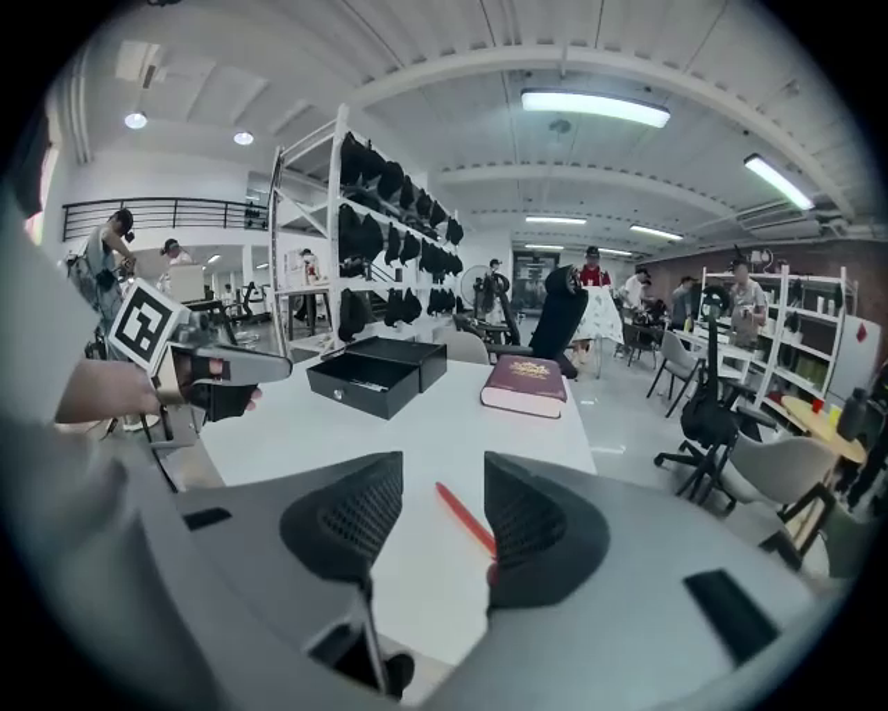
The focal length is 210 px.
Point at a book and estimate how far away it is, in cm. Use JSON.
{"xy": [529, 386], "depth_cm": 38.6}
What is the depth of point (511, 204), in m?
3.626
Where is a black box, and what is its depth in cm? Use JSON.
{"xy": [340, 381], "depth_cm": 37.9}
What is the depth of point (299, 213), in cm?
91.5
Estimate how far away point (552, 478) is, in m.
0.072
